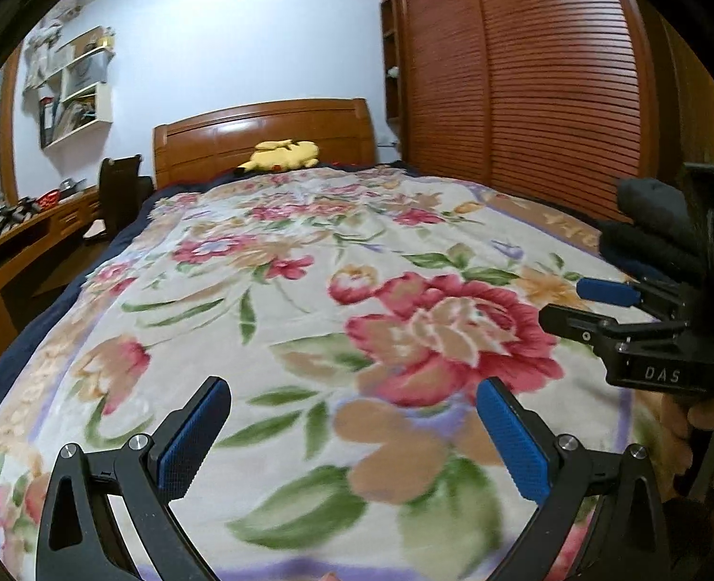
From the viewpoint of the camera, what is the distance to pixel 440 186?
2.905 ft

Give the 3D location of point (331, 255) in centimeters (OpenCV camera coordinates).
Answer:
(-4.6, -6.4, 52.5)

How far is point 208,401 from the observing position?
3.52 inches

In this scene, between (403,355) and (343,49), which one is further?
(343,49)

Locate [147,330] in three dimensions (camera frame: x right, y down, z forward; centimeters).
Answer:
(-28.7, 5.3, 32.8)

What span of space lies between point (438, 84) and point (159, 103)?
1.63 meters

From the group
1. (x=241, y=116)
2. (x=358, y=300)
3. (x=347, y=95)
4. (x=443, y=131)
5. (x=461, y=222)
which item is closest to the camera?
(x=358, y=300)

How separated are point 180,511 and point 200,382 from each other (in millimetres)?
140

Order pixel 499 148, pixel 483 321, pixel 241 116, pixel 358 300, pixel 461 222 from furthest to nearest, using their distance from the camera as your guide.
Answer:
pixel 241 116 > pixel 499 148 > pixel 461 222 > pixel 358 300 > pixel 483 321

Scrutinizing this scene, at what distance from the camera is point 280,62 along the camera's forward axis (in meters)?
1.41

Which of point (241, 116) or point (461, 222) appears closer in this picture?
point (461, 222)

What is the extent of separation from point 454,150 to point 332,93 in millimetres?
976

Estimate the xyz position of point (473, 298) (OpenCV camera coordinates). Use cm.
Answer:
(15.7, 1.0, 37.4)

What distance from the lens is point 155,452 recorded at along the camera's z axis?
2.31 inches

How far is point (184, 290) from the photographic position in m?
0.43

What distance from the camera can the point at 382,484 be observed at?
0.16m

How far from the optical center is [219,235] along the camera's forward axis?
0.69 metres

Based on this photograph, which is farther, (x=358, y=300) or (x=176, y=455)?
(x=358, y=300)

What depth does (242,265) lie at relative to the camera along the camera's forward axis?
0.51 m

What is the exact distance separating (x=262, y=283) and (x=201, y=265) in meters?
0.17

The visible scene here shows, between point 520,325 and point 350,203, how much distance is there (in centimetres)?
67.8

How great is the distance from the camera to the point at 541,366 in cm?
25.0

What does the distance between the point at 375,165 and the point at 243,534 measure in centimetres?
189.4
